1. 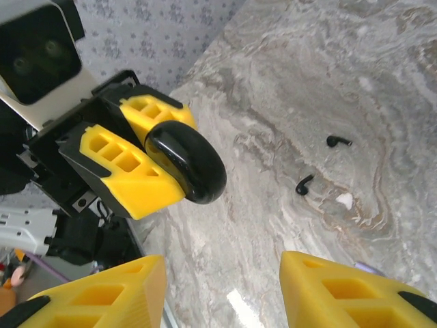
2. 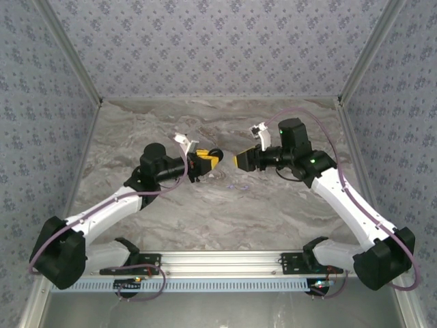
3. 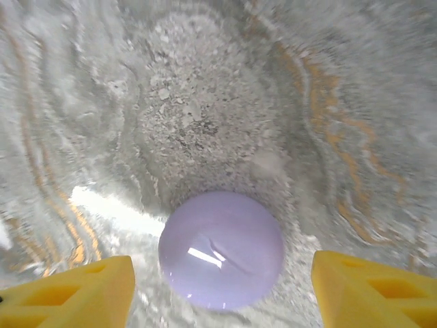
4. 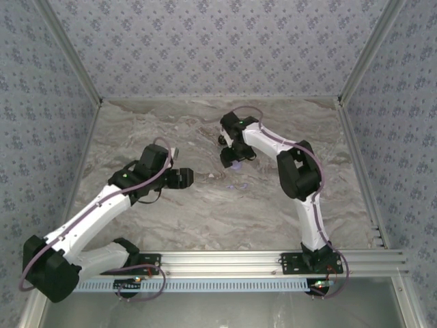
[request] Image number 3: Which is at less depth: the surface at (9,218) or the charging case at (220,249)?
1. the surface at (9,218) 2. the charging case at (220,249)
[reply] 2. the charging case at (220,249)
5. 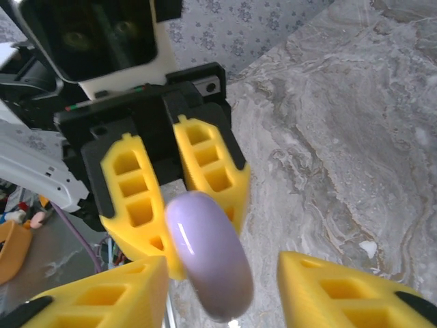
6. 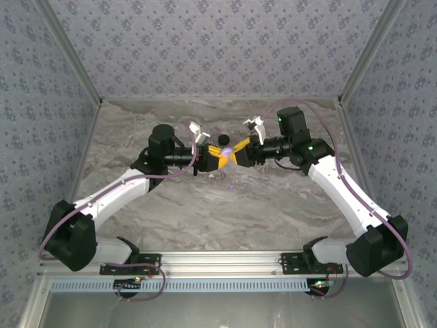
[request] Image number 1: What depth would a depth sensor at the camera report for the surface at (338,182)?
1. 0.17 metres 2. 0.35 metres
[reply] 2. 0.35 metres
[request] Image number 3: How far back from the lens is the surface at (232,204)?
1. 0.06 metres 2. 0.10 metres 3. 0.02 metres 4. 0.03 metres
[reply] 2. 0.10 metres
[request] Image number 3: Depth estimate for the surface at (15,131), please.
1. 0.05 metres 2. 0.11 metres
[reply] 2. 0.11 metres
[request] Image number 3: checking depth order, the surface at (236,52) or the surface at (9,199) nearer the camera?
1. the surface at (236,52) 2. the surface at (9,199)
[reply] 1. the surface at (236,52)
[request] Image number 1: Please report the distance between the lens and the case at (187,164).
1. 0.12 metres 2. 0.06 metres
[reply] 1. 0.12 metres
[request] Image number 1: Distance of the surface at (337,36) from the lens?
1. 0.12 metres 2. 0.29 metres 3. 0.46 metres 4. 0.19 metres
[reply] 3. 0.46 metres
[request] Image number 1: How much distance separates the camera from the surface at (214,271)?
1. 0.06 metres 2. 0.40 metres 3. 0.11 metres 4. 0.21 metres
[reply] 2. 0.40 metres
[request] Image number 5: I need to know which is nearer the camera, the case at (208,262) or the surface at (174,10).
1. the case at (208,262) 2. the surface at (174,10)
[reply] 1. the case at (208,262)
